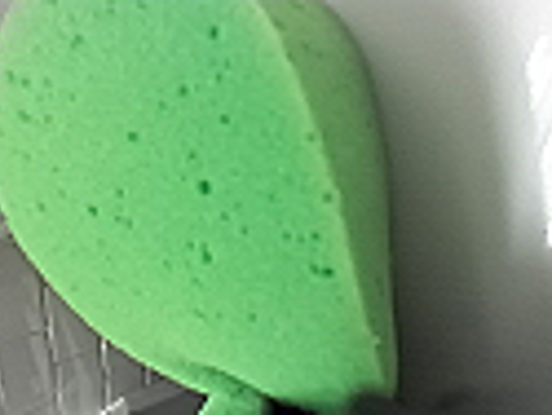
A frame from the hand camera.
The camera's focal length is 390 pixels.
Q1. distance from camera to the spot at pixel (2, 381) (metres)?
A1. 0.541 metres

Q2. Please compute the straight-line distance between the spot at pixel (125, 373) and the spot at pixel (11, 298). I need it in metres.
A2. 0.282 metres

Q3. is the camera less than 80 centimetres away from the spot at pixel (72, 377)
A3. yes

